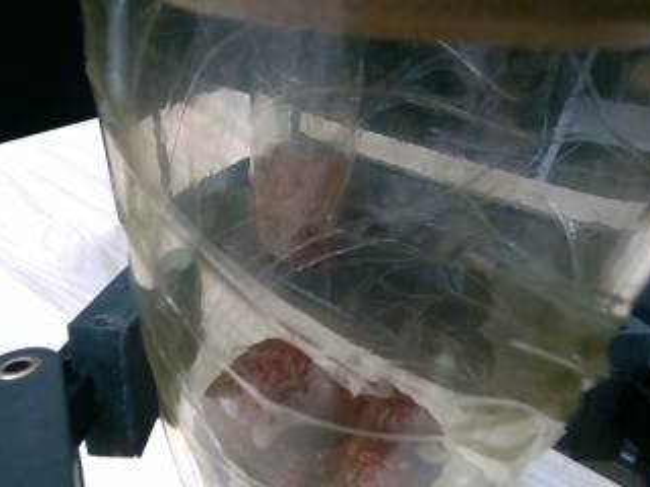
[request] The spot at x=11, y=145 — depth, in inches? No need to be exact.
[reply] 17 inches
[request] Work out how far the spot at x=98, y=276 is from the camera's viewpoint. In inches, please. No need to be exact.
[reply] 11 inches
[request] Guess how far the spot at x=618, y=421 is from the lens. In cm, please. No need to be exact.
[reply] 7 centimeters
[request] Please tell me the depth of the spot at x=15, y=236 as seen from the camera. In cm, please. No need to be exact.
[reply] 30 centimeters
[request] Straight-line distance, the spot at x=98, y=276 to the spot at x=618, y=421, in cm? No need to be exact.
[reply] 28 centimeters
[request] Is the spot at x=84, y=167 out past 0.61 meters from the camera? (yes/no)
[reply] no
